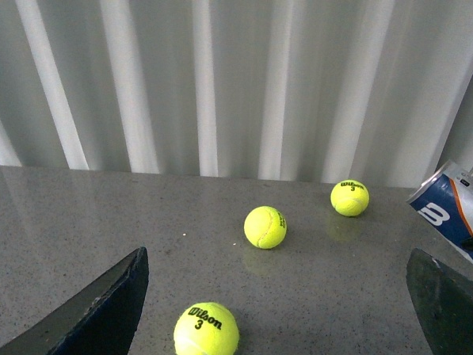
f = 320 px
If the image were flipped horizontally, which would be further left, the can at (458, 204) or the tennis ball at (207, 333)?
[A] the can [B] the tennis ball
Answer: A
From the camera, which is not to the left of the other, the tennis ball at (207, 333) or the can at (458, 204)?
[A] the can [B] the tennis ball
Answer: A
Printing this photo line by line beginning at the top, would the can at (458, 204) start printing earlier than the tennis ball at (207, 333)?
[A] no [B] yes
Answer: B
